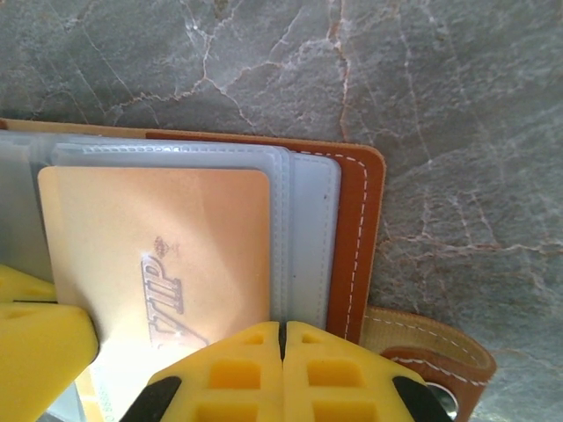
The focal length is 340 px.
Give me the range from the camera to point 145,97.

9.0 centimeters

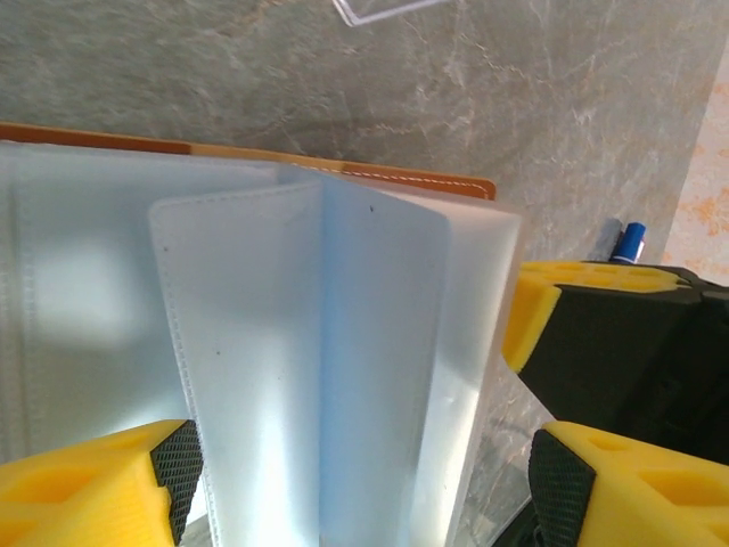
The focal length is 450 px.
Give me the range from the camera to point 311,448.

14.1 centimeters

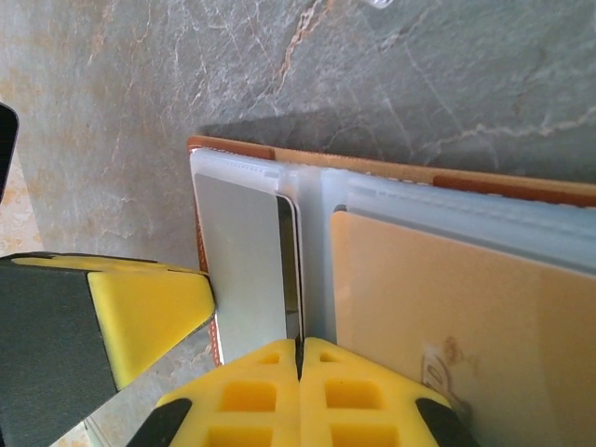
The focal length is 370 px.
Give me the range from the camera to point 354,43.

8.1 centimeters

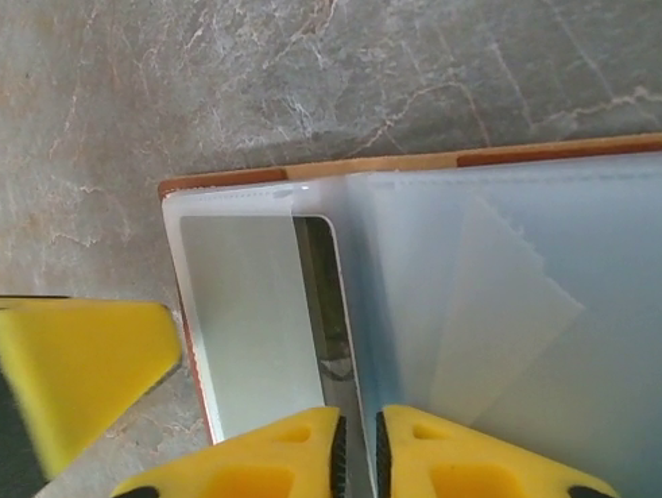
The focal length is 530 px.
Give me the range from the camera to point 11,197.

30.3 centimeters

